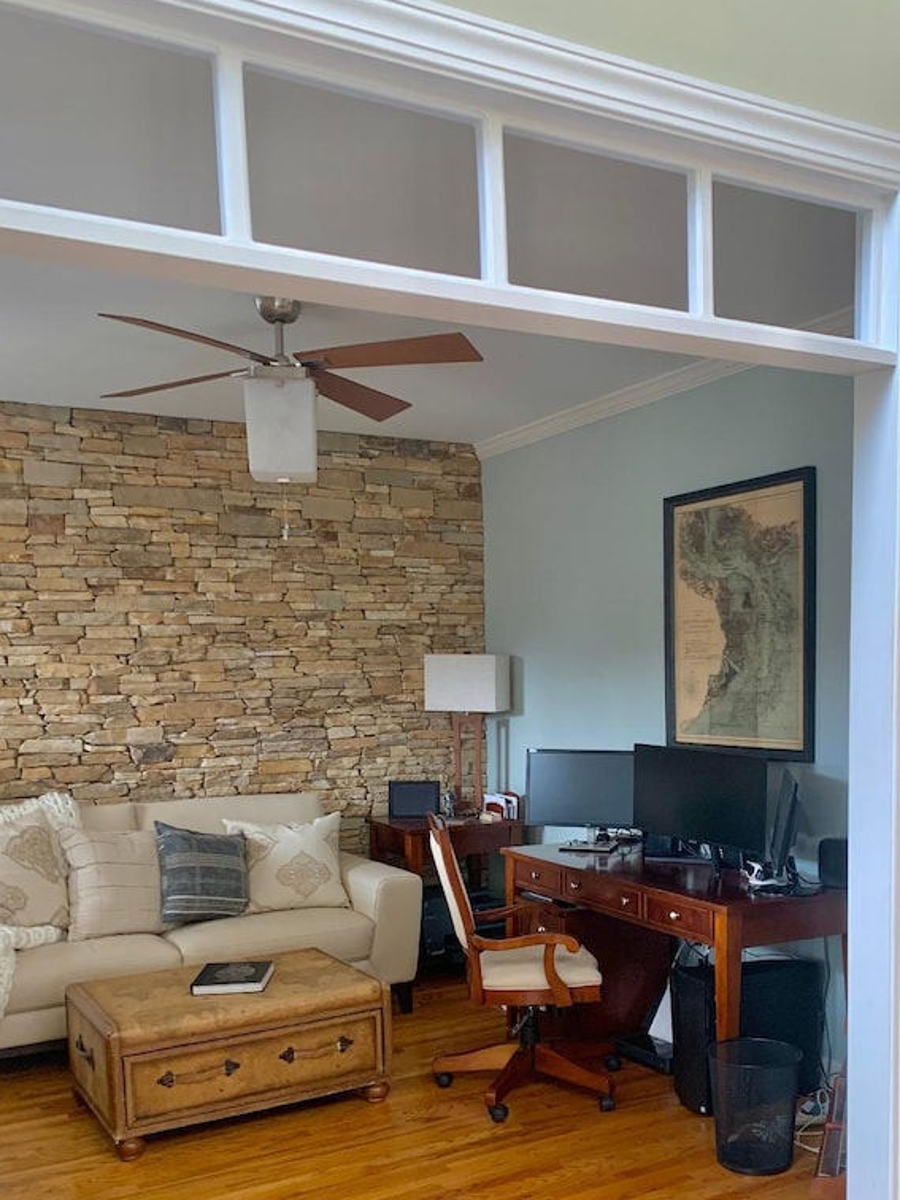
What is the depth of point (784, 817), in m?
3.750
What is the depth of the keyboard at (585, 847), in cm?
465.6
